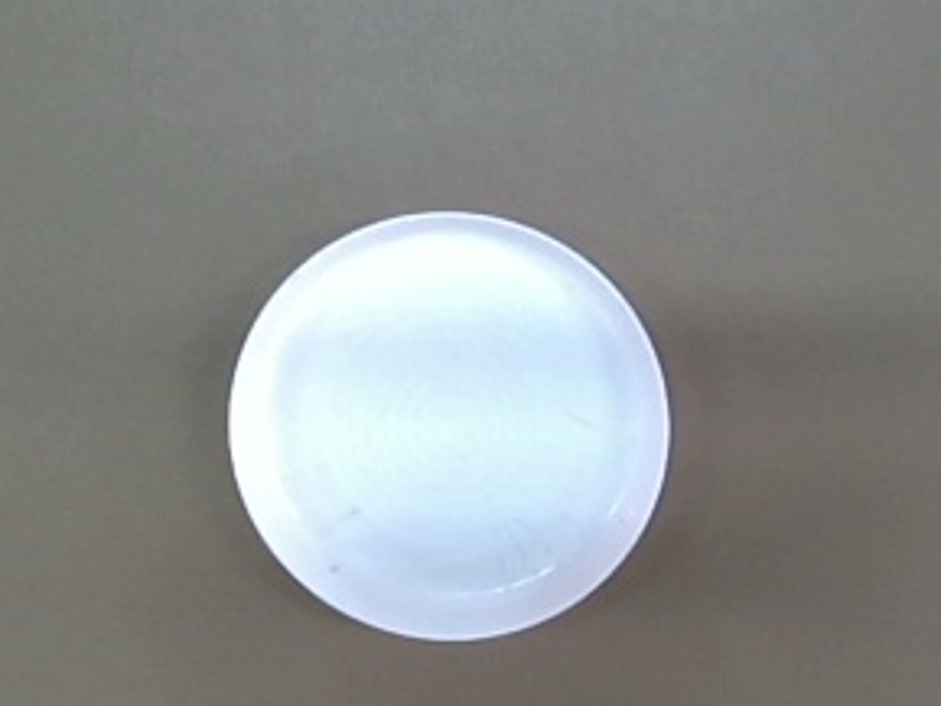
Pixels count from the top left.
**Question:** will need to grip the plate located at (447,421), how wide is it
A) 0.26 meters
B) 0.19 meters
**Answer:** B)

